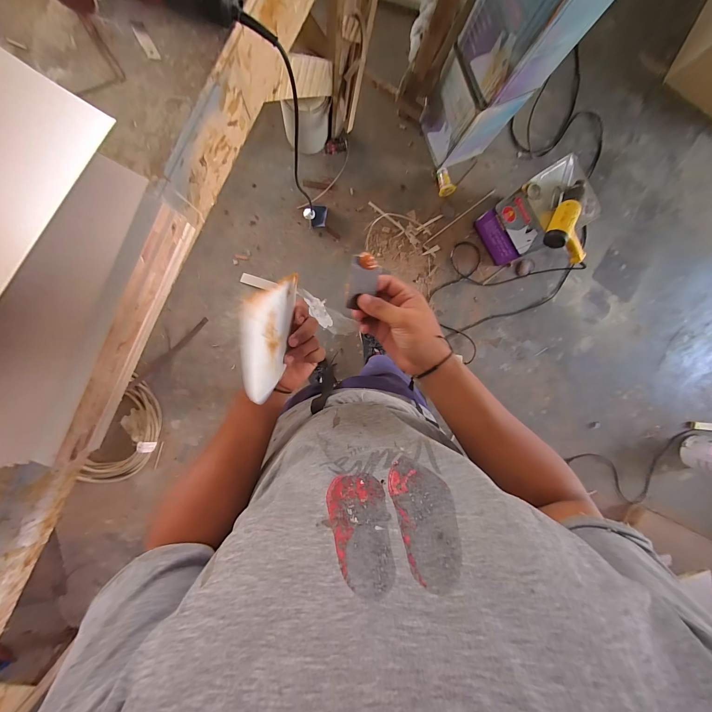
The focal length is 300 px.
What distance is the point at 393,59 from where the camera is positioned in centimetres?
133.5

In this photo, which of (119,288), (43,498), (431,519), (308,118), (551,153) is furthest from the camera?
(551,153)

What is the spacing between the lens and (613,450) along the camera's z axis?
1517 mm

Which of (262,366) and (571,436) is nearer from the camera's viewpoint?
(262,366)

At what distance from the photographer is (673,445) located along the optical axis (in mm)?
1548

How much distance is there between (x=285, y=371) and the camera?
0.39 meters

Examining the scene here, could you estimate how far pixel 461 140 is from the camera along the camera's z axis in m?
1.16

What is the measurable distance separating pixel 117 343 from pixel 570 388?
68.57 inches

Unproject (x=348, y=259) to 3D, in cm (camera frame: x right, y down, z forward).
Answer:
(-3.3, -44.5, 140.3)

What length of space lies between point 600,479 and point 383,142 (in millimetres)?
1899

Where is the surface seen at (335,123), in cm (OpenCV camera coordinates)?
(-8.1, -91.2, 119.2)

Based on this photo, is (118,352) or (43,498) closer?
(118,352)

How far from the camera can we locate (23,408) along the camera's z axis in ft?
1.24

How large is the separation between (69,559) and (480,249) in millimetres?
2225

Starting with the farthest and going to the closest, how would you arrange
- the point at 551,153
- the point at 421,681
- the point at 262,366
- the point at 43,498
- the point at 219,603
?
the point at 551,153
the point at 43,498
the point at 262,366
the point at 219,603
the point at 421,681

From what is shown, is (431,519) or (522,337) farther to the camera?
(522,337)

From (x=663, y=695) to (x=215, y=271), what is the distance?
1477mm

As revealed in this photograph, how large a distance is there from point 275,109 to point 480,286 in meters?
1.13

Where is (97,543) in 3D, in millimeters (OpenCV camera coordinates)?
(-1128, 820, 1325)

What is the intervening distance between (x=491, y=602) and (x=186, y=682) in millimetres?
164

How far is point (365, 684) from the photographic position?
13.9cm

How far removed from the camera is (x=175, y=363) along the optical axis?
1.31m

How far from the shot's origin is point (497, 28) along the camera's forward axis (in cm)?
85.8
